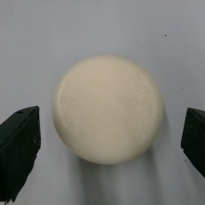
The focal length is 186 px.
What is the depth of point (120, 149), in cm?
9.4
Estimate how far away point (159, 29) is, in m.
0.152
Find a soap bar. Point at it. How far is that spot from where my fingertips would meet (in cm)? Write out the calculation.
Where the fingertips would meet: at (107, 113), depth ≈ 11.2 cm
Soap bar: at (109, 109), depth ≈ 10.0 cm
Forward = object depth − fingertip depth = 10.0 − 11.2 = -1.2 cm
Right of the fingertips ≈ 0.0 cm
Down from the fingertips ≈ -0.3 cm
Total distance = √(forward² + right² + down²) = √((-1.2)² + 0.0² + (-0.3)²) = 1.2 cm
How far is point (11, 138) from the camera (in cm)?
6.4
